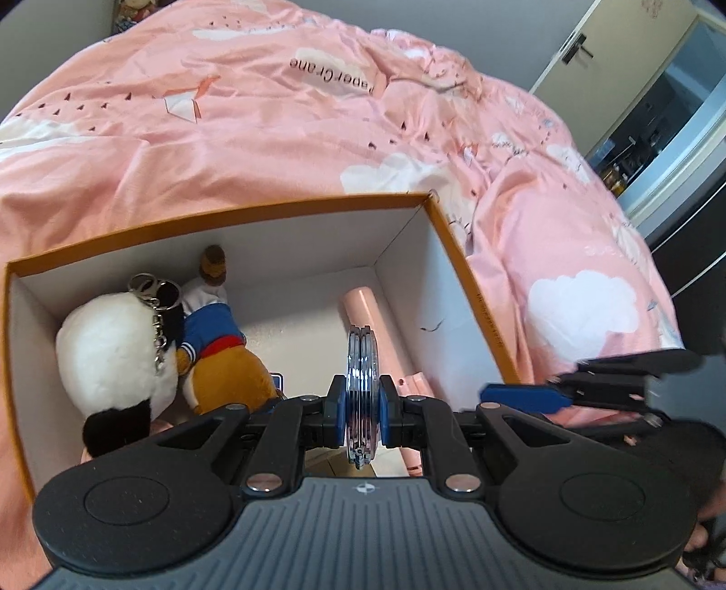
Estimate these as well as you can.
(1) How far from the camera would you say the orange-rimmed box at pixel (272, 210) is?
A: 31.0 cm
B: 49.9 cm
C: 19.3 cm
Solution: C
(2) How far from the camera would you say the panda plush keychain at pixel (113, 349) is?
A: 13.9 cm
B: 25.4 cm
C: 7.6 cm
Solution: A
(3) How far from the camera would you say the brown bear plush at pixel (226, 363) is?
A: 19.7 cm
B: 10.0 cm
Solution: A
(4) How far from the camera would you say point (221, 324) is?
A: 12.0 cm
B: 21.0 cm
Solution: B
